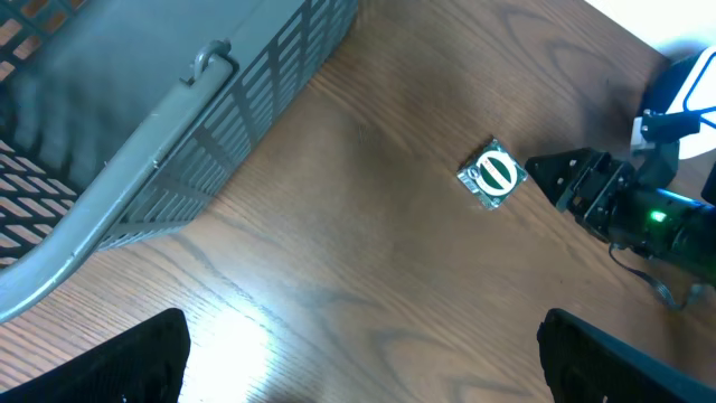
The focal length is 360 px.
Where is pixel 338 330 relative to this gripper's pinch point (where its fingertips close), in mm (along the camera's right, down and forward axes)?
(-25, 118, 334)

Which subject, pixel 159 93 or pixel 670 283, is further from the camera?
pixel 670 283

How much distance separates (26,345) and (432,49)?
58.7 cm

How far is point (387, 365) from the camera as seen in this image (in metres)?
0.433

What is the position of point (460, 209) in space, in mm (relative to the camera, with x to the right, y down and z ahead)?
(129, 10, 469)

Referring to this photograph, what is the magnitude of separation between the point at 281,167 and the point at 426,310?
0.820 feet

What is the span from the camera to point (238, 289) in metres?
0.419

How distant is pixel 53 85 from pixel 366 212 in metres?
0.386

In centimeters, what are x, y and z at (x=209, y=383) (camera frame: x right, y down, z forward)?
(-16.8, 20.3, 40.3)

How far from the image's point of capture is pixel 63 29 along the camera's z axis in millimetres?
413

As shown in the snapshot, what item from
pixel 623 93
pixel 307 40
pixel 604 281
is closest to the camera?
pixel 307 40

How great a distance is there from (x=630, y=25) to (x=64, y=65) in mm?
757

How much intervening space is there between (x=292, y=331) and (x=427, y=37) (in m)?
0.418

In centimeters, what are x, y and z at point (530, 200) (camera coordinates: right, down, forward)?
(22.8, -0.2, 48.4)

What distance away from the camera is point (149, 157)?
164 mm

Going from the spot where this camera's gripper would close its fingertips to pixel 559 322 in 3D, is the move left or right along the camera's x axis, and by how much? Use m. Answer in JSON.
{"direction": "right", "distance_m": 0.049}

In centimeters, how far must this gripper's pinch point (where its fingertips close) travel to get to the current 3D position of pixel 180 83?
14.5

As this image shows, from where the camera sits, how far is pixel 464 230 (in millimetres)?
466

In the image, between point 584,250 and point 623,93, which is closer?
point 584,250

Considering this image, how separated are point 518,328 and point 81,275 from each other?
0.520 m

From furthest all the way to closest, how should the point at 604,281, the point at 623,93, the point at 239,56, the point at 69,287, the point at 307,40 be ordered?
the point at 623,93 > the point at 604,281 > the point at 69,287 > the point at 307,40 > the point at 239,56

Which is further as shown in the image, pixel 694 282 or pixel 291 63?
pixel 694 282

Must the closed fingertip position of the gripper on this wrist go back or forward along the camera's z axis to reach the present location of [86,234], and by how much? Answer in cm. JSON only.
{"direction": "forward", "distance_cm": 6.1}

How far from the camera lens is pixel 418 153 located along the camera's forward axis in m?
0.470

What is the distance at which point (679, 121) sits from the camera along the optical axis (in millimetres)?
337

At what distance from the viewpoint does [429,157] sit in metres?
0.471

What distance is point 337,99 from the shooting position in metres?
0.463
